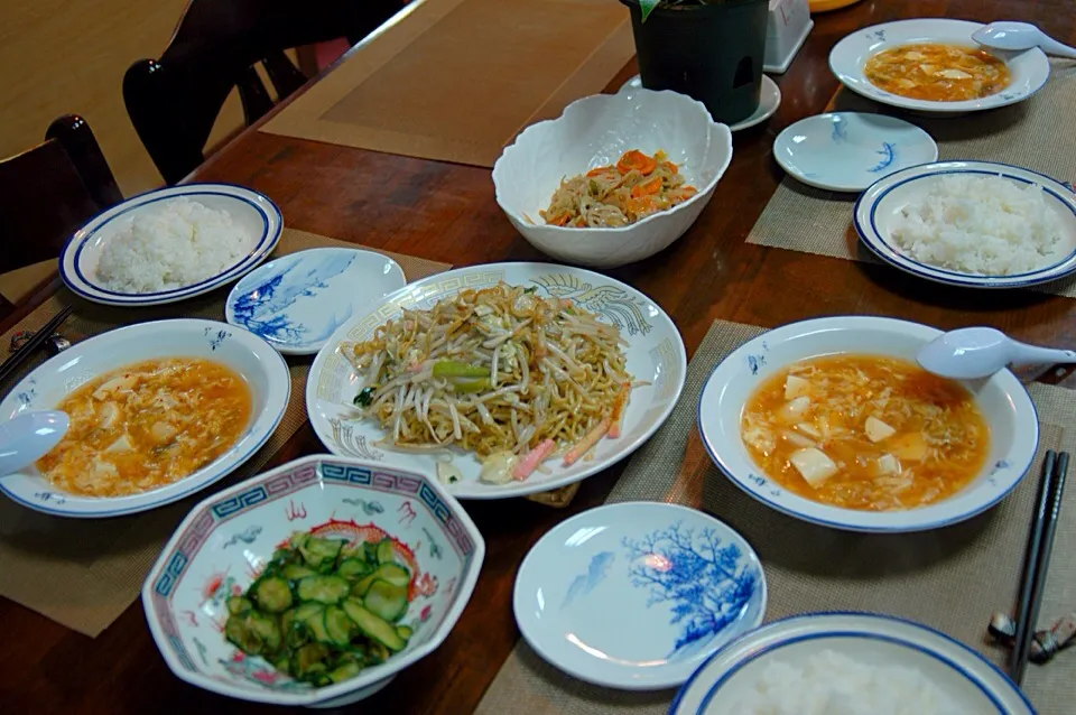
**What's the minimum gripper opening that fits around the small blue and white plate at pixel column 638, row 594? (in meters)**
I'd estimate 0.152 m.

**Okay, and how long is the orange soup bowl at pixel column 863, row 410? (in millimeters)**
219 mm or so.

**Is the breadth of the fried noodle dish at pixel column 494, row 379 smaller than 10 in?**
yes

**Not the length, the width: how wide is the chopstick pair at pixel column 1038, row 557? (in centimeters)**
Around 1.5 cm across.

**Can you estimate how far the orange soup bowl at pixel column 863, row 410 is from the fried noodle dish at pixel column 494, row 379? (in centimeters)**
They're about 25.7 cm apart.

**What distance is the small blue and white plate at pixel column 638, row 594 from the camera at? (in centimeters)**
Depth: 76.2 cm.

